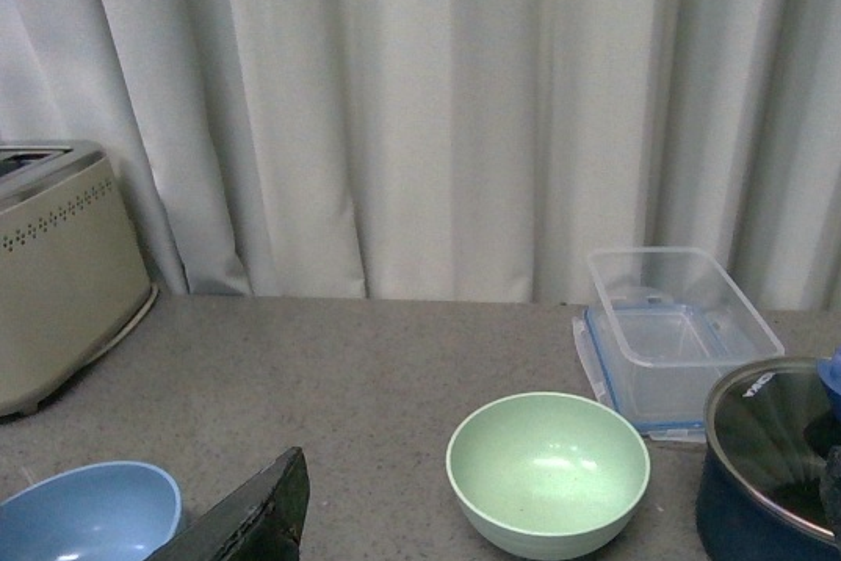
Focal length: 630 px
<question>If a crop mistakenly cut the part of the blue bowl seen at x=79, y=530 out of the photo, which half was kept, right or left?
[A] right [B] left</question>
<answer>A</answer>
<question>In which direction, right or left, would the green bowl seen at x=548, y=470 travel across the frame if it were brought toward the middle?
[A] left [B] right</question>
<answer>A</answer>
